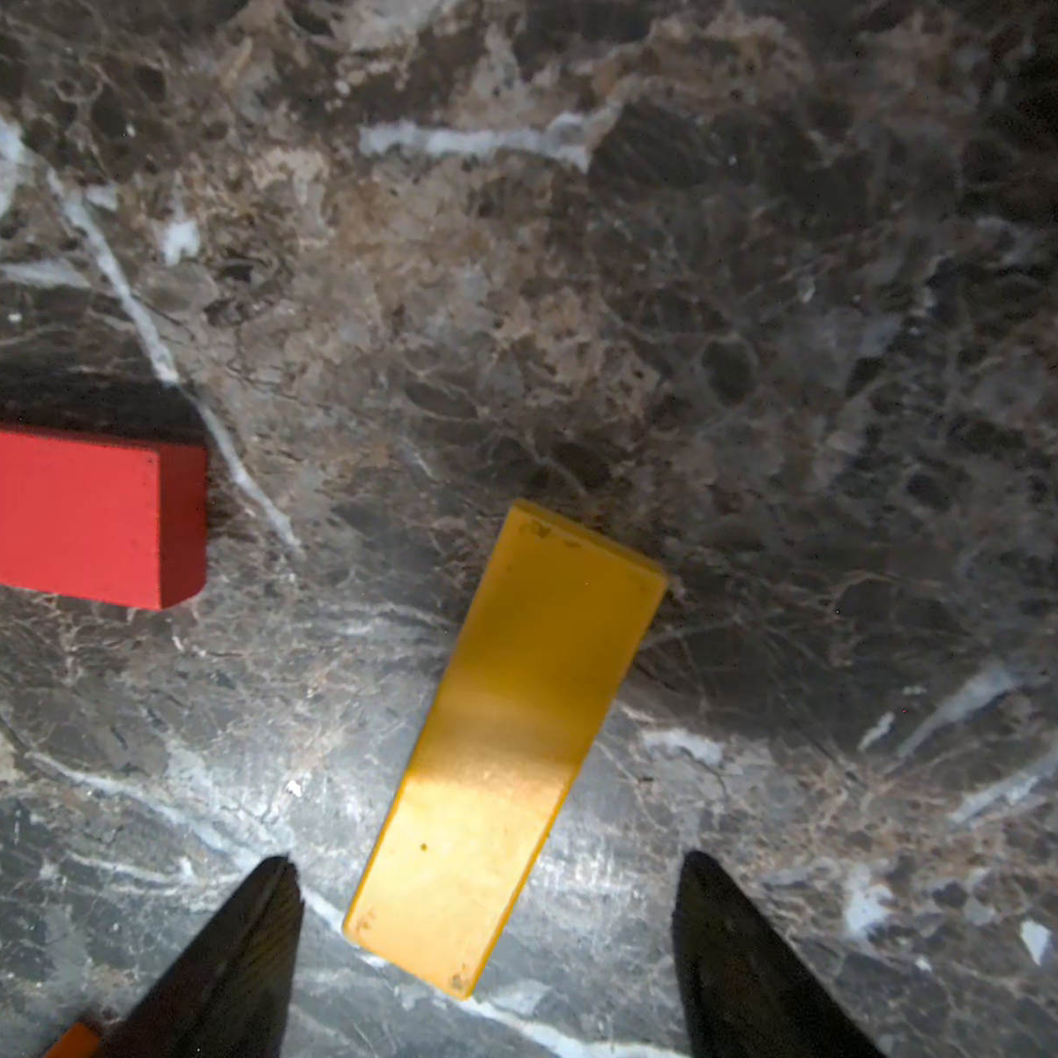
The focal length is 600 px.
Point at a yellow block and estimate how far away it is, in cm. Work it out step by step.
Position in the image: (569, 592)
Edges: (428, 719), (571, 785)
Size in pixels = √((571 − 428)² + (785 − 719)²) = 157 px
Physical size ≈ 2.9 cm
Distance from the camera = focal length × physical size / size in pixels = 600 × 2.9 / 157 = 11.1 cm
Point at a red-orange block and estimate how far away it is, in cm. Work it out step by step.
Position in the image: (58, 512)
Edges: (39, 590), (56, 431)
Size in pixels = √((56 − 39)² + (590 − 431)²) = 160 px
Physical size ≈ 3.0 cm
Distance from the camera = focal length × physical size / size in pixels = 600 × 3.0 / 160 = 11.2 cm
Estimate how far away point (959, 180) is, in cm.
9.6
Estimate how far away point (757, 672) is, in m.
0.115
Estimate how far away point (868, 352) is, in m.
0.102
